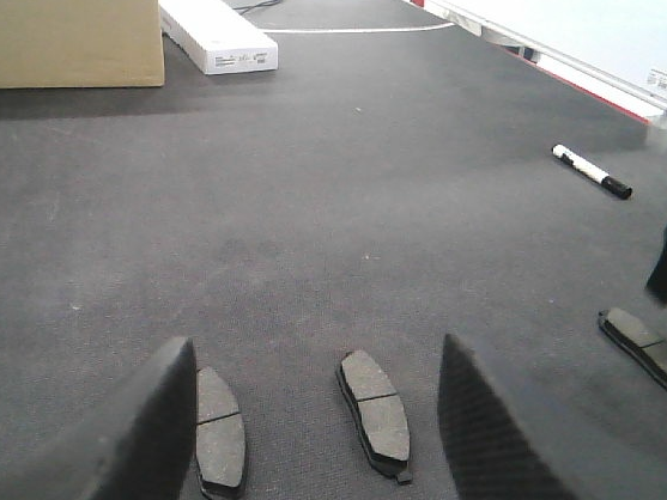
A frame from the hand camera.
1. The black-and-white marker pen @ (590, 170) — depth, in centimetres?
79.7
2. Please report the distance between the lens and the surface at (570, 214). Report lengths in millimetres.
714
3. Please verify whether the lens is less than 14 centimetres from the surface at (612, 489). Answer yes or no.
Yes
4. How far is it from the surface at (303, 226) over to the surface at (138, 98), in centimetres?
43.6
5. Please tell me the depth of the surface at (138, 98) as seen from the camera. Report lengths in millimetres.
909
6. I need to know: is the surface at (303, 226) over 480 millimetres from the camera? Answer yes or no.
Yes
